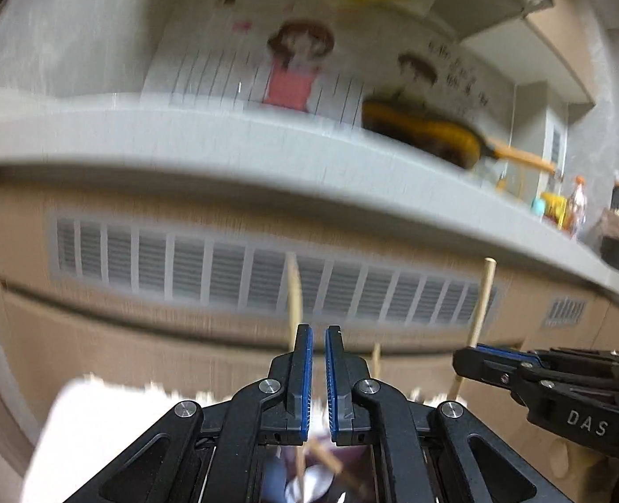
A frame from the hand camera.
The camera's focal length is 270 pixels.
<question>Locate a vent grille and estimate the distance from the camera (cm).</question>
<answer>(228, 271), 24.0 cm</answer>
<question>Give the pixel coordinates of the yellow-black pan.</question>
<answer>(426, 134)</answer>
